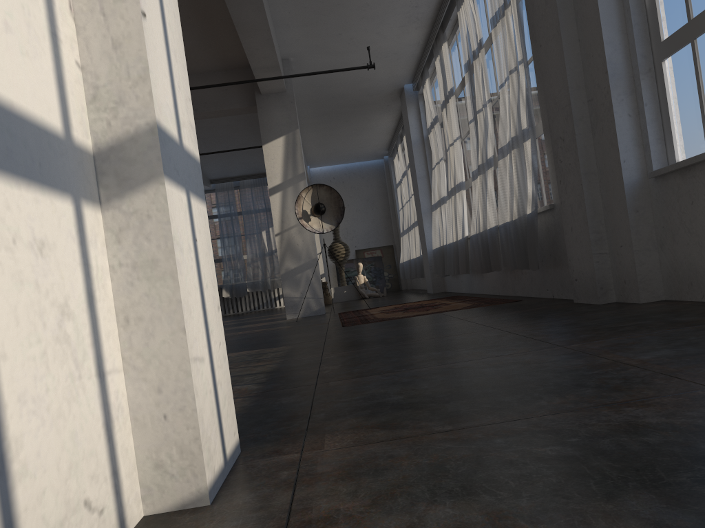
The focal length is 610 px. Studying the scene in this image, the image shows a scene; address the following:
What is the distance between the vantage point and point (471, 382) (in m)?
2.18

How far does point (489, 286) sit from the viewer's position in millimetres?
8177

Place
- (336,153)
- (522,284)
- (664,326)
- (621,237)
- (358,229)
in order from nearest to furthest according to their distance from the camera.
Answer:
(664,326)
(621,237)
(522,284)
(336,153)
(358,229)

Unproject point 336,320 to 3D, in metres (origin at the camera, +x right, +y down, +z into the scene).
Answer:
(-0.51, 0.51, 7.32)

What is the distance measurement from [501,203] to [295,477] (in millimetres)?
5403

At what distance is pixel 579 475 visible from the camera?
3.70 feet

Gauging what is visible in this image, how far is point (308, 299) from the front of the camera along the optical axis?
9331mm

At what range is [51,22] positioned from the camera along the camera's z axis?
3.72ft

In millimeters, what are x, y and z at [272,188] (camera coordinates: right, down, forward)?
(-1614, -1356, 9320)

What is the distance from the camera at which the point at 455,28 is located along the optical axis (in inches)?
333

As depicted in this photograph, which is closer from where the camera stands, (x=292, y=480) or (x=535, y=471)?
(x=535, y=471)

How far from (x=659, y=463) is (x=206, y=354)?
976mm

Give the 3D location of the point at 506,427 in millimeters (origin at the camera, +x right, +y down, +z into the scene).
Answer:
(319, 376, 1521)

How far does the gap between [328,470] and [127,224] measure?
0.69 meters

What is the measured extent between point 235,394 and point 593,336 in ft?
5.51

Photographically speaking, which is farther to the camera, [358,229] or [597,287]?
[358,229]

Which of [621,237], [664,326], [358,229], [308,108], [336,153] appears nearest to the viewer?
[664,326]

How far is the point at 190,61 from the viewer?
29.3 feet

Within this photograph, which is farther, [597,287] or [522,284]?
[522,284]

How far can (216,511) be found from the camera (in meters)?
1.21

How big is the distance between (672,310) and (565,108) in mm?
1864

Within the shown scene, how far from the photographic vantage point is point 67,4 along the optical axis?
1223 millimetres

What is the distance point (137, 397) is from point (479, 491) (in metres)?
0.71
